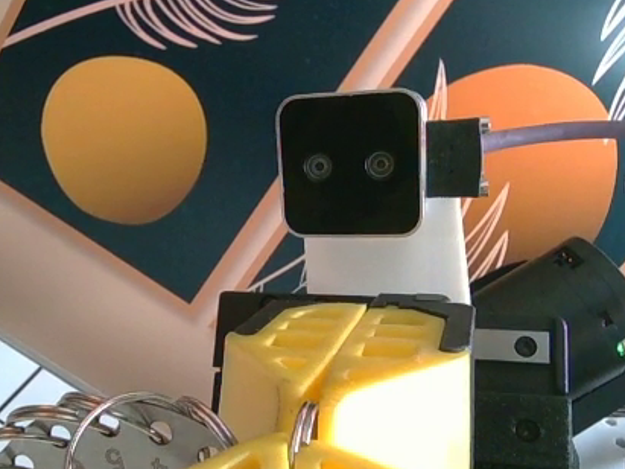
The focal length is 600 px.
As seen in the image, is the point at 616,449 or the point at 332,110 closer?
the point at 332,110

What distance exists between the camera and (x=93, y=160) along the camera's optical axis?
24.89 inches

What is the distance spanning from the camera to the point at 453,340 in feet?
0.404

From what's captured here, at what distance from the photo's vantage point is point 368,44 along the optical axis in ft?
1.944

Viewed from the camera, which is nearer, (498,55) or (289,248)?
(498,55)

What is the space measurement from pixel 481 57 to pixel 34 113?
0.459m

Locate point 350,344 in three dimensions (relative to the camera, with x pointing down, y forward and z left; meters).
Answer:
(0.023, 0.123, -0.008)

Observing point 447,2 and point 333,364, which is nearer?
point 333,364

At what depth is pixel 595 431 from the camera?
11.85 inches

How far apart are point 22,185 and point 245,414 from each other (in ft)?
2.029

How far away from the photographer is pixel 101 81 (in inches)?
24.01

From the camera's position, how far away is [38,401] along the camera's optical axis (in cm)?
55.9

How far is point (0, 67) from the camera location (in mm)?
608

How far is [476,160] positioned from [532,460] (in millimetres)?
83

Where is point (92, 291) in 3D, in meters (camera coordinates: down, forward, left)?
(0.064, 0.663, 0.248)

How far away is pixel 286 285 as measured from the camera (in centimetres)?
66.4

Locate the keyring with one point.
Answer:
(304,419)

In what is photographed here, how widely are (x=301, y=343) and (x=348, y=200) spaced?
0.063 metres
